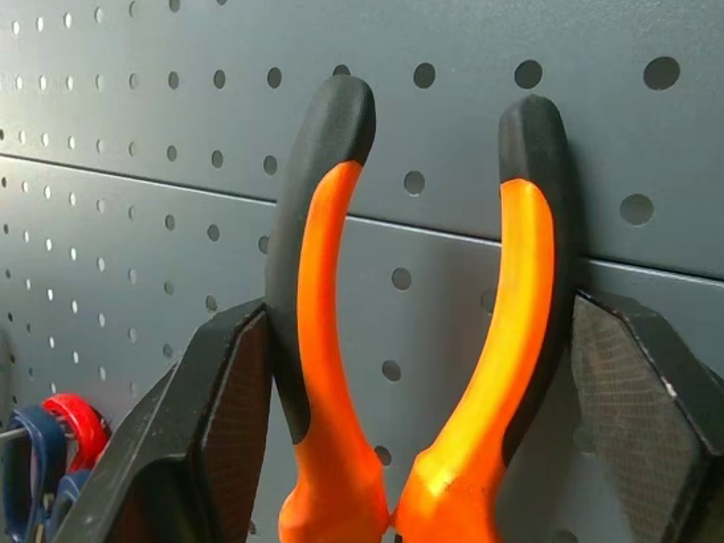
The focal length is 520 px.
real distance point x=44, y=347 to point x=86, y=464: 7.1 cm
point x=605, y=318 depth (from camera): 8.2 cm
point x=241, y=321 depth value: 8.1 cm
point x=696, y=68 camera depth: 9.0 cm
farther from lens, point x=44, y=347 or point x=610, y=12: Point x=44, y=347
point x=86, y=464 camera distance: 22.4 cm
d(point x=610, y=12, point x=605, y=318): 5.9 cm
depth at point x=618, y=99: 9.7 cm
